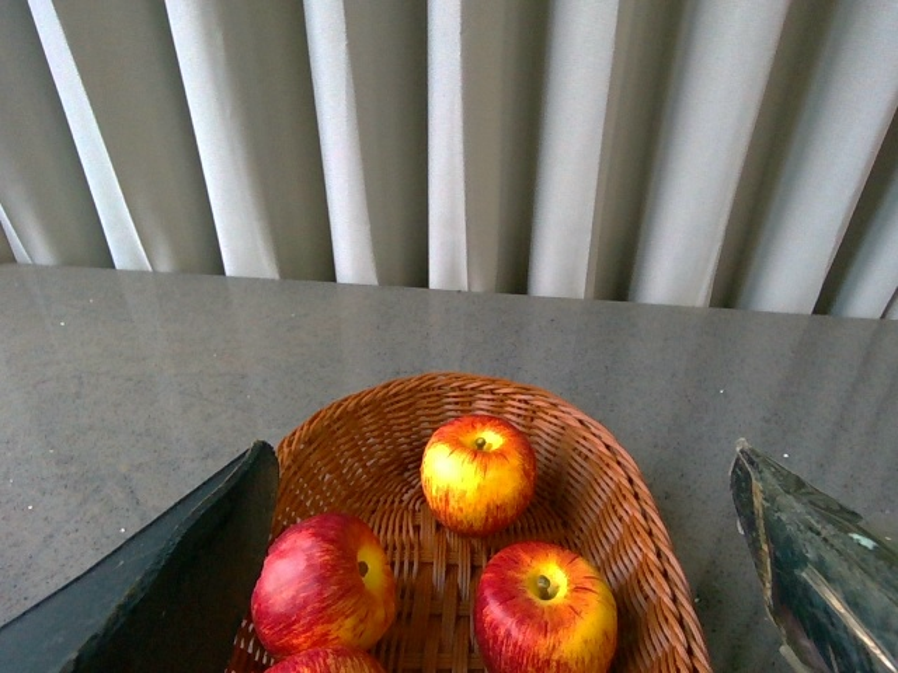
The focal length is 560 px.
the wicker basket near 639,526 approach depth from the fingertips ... 136 mm
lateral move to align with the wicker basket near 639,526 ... 96 mm to the right
